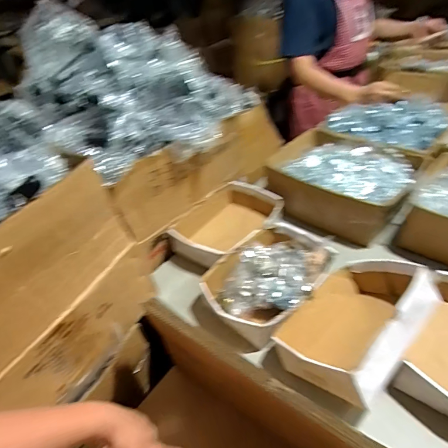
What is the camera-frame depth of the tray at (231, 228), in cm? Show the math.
Edges: (175, 253), (267, 190)
Physical span across the line of sight ≈ 27.2 cm
Apparent span = √((267 − 175)² + (253 − 190)²) = 112 px
Focal length ≈ 350 px
Depth = focal length × physical span ÷ apparent span = 350 × 27.2 ÷ 112 = 85.0 cm
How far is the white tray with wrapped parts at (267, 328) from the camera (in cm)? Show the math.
Edges: (306, 231), (225, 324)
Physical span across the line of sight ≈ 24.9 cm
Apparent span = √((306 − 225)² + (324 − 231)²) = 123 px
Depth = focal length × physical span ÷ apparent span = 350 × 24.9 ÷ 123 = 70.9 cm
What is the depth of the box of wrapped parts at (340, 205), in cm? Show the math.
Edges: (271, 157), (389, 222)
Physical span across the line of sight ≈ 34.6 cm
Apparent span = √((389 − 271)² + (222 − 157)²) = 135 px
Depth = focal length × physical span ÷ apparent span = 350 × 34.6 ÷ 135 = 89.7 cm
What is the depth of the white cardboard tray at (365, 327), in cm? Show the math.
Edges: (399, 260), (319, 387)
Physical span across the line of sight ≈ 25.2 cm
Apparent span = √((399 − 319)² + (387 − 260)²) = 150 px
Depth = focal length × physical span ÷ apparent span = 350 × 25.2 ÷ 150 = 58.8 cm
